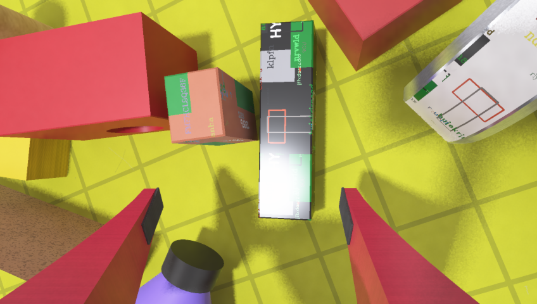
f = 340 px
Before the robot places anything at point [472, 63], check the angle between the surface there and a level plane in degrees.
39
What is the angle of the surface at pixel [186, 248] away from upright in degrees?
0
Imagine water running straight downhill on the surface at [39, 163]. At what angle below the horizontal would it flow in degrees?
90
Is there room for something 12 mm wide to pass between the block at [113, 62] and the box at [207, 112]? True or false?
false
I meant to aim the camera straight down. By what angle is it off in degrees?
11
